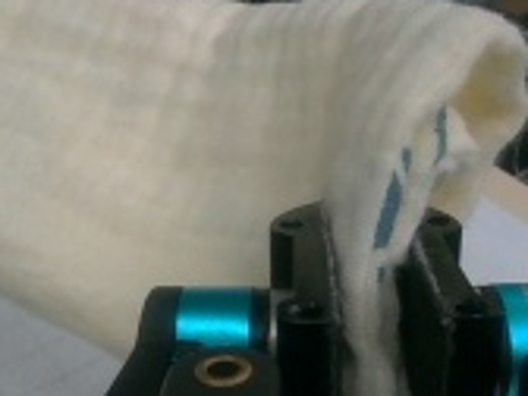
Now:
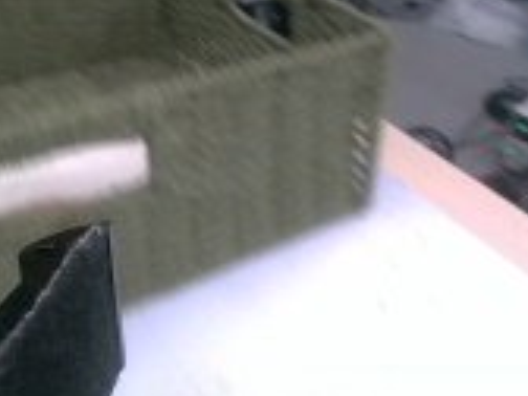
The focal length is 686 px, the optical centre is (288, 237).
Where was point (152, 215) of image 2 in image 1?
hidden
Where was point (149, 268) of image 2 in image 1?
hidden
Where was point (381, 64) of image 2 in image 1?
out of view
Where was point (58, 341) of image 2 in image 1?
on the gripper
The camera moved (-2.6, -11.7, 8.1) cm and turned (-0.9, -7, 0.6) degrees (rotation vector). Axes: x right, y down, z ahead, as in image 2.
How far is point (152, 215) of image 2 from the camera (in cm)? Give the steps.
In image 1: hidden, so can't triangulate
Estimated depth ≈ 34.5 cm
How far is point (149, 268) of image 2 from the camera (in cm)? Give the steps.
In image 1: hidden, so can't triangulate
Estimated depth ≈ 36.3 cm
